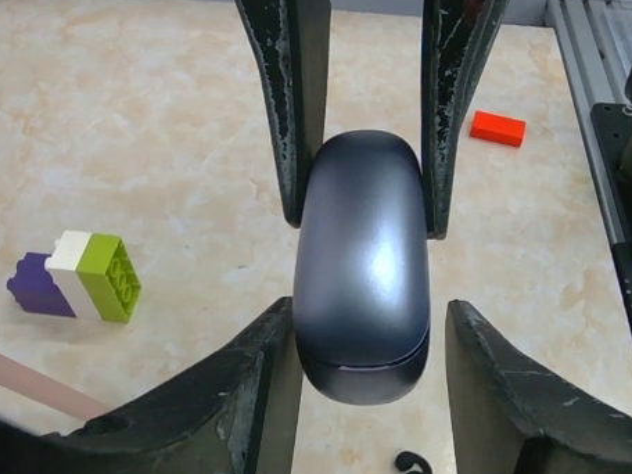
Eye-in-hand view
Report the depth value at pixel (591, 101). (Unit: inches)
About 23.7 in
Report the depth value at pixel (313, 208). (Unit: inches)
About 5.1 in
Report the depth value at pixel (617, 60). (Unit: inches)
About 25.4 in
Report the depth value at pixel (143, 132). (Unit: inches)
About 22.7 in
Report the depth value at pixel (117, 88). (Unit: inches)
About 24.4 in
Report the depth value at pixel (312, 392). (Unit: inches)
About 16.3 in
